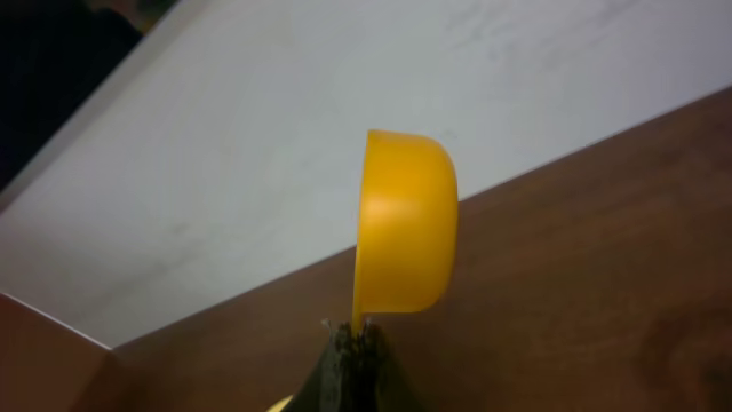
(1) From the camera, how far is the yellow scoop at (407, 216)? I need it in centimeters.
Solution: The depth is 9.2 centimeters.
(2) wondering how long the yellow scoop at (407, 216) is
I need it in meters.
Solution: Estimated 0.050 meters.
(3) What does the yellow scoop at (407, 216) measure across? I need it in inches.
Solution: roughly 1.0 inches
